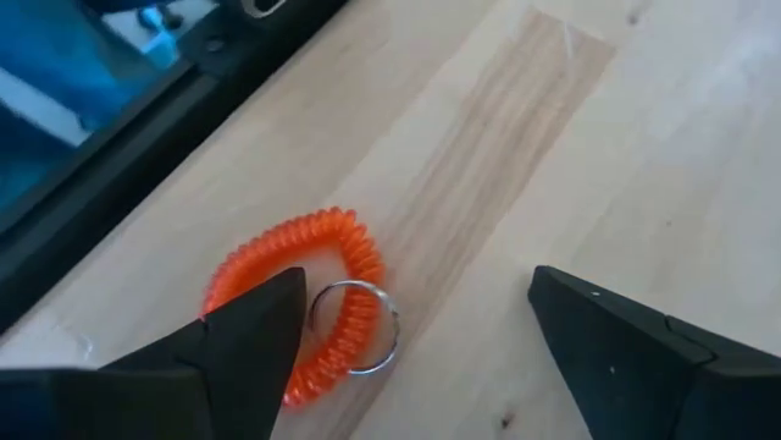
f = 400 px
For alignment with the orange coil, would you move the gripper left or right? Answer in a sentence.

To line up with the orange coil, the gripper must shift left.

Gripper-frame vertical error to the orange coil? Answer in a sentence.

Relative to where the jaws point in the wrist view, the orange coil is 0.017 m up.

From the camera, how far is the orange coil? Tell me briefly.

The depth at the orange coil is 0.102 m.

